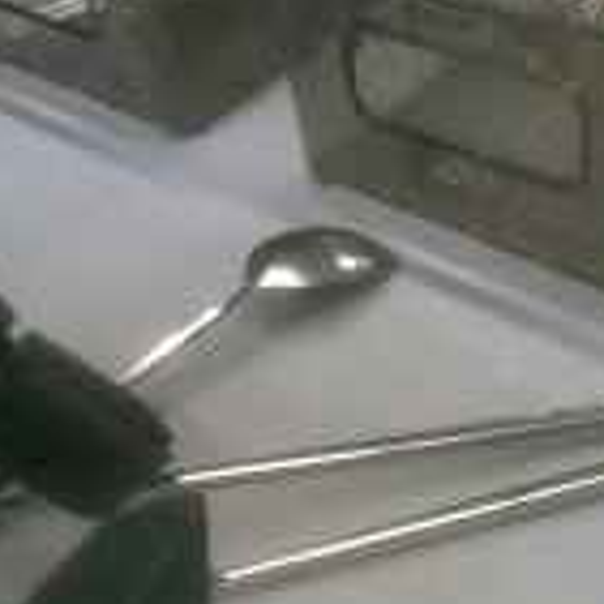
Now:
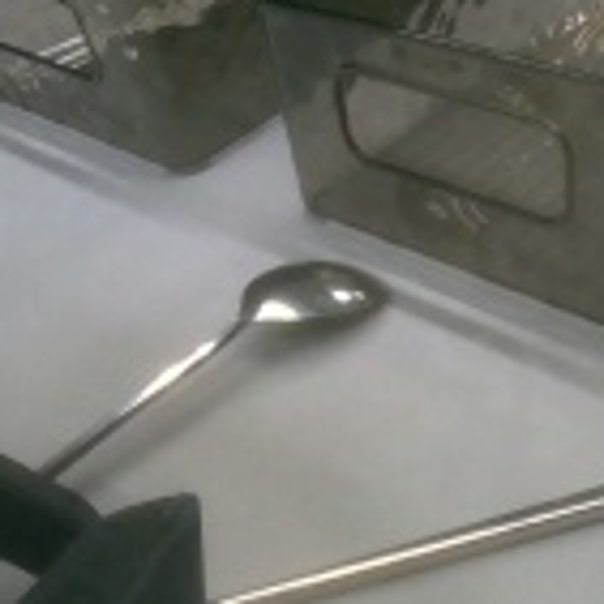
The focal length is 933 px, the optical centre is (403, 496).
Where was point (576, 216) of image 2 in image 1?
[590, 181]
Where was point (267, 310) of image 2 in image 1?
[272, 276]
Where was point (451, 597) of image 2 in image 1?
[461, 570]
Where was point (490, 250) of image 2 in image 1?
[500, 217]
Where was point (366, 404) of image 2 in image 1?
[373, 374]
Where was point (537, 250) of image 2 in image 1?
[549, 217]
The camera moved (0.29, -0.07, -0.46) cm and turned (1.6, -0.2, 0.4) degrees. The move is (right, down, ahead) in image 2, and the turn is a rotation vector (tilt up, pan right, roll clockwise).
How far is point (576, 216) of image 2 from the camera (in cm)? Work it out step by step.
Match in image 1: (590, 181)
Lens distortion: small
Corrected for the turn = (590, 181) rotated by (-1.6, 0.2, -0.4) degrees = (590, 208)
Parallax in x = 590 − 576 = 14 px
Pixels from centre = 590 − 403 = 187 px
Depth = (focal length × move right − pixels from centre × move ahead) ÷ parallax = (933 × 0.29 − 187 × (-0.46)) ÷ 14 = (270.57 − (-86.02)) ÷ 14 = 356.59 ÷ 14 = 25.5 cm
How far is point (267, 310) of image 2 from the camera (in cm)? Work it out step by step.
Match in image 1: (272, 276)
Lens distortion: small
Corrected for the turn = (272, 276) rotated by (-1.6, 0.2, -0.4) degrees = (275, 304)
Parallax in x = 275 − 267 = 8 px, too small to triangulate
Estimated depth ≈ 28.7 cm
